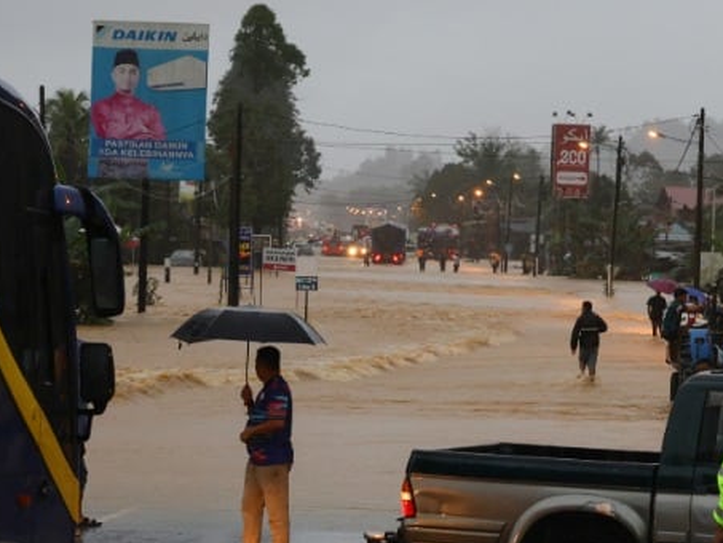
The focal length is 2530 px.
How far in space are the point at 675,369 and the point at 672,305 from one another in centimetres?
398

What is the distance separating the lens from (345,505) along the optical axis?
28.9 meters

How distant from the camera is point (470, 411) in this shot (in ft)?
162

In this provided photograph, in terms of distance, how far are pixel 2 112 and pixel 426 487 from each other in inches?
153

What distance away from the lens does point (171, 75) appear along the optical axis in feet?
245

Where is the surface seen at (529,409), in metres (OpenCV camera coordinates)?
(3.34, 2.75, 50.35)

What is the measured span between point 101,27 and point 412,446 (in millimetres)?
37304

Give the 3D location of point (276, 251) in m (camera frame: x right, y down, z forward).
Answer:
(-2.11, -0.50, 63.25)

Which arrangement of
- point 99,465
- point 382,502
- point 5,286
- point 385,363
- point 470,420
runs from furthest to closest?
point 385,363
point 470,420
point 99,465
point 382,502
point 5,286

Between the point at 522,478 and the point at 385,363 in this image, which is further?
the point at 385,363

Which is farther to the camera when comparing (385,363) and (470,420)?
(385,363)

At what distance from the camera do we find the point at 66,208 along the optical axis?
14.8 meters

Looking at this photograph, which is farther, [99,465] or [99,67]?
[99,67]

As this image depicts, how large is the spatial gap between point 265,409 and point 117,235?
18.5 feet

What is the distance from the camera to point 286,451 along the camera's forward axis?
20.7m

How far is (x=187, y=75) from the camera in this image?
245ft

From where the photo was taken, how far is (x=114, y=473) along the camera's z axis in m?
33.4

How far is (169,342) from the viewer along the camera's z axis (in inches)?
2817

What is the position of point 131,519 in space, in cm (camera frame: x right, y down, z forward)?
(-241, 260, 2648)

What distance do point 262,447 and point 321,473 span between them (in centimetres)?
1335

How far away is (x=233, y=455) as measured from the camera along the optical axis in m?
36.7

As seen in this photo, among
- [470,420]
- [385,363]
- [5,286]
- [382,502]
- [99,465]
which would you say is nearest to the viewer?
[5,286]

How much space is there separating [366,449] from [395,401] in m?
13.9
